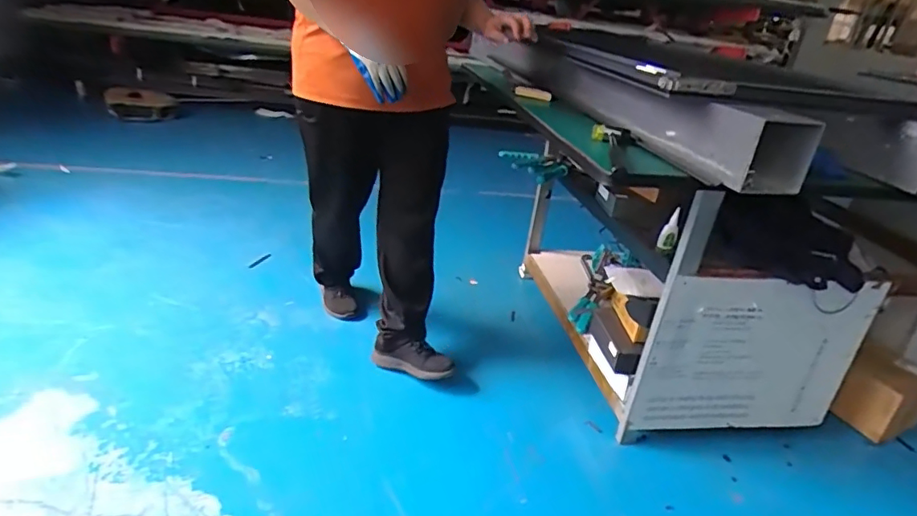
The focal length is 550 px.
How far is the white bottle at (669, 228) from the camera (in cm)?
128.5
